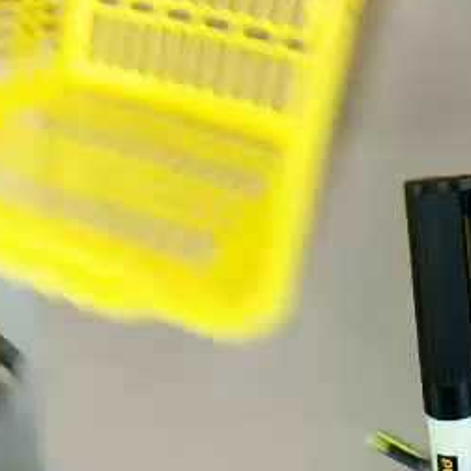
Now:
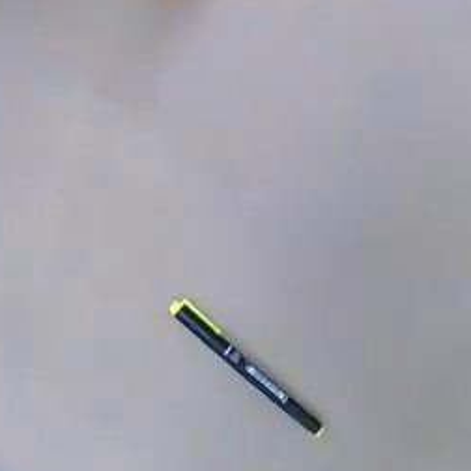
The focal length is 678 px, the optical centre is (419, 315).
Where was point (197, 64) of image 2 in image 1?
[347, 243]
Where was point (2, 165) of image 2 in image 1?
[188, 345]
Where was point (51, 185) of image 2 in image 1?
[239, 357]
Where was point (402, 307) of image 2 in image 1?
out of view
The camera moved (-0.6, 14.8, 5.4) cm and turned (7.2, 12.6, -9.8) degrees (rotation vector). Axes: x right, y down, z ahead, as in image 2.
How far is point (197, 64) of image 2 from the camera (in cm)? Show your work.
In image 1: (347, 243)
Lens distortion: too large to triangulate
Estimated depth ≈ 38.7 cm
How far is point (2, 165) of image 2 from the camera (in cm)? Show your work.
In image 1: (188, 345)
Lens distortion: too large to triangulate
Estimated depth ≈ 39.9 cm
